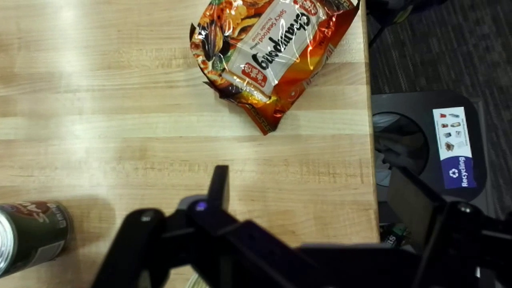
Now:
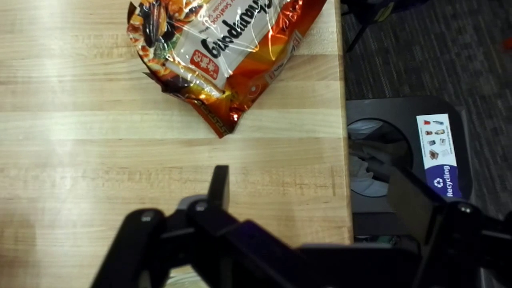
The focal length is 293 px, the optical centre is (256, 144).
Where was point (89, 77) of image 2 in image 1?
[152, 85]
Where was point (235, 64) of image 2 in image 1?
[280, 74]
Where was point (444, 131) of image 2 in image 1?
[460, 124]
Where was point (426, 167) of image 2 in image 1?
[442, 158]
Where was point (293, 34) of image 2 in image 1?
[328, 47]
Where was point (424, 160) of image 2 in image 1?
[440, 151]
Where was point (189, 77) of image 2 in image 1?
[241, 85]
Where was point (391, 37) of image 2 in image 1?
[407, 29]
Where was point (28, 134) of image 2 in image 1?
[105, 133]
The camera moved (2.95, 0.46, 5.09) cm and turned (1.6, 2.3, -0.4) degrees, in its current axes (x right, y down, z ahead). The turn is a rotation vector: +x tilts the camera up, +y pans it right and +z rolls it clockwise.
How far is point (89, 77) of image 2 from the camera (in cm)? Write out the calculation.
Match in image 1: (152, 85)
Lens distortion: small
With the camera's turn undone = (152, 85) rotated by (-1.6, -2.3, 0.4) degrees = (140, 92)
Disparity in x = 140 - 89 = 51 px
Pixels from centre = 140 - 256 = -116 px
Depth = (focal length × move right - pixels from centre × move ahead) / disparity = (293 × 2.95 - (-116) × 5.09) / 51 = (864.35 - (-590.44)) / 51 = 1454.79 / 51 = 28.5 cm
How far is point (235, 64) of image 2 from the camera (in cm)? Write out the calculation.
Match in image 1: (280, 74)
Lens distortion: small
With the camera's turn undone = (280, 74) rotated by (-1.6, -2.3, 0.4) degrees = (269, 83)
Disparity in x = 269 - 235 = 34 px
Pixels from centre = 269 - 256 = 13 px
Depth = (focal length × move right - pixels from centre × move ahead) / disparity = (293 × 2.95 - 13 × 5.09) / 34 = (864.35 - 66.17) / 34 = 798.18 / 34 = 23.5 cm
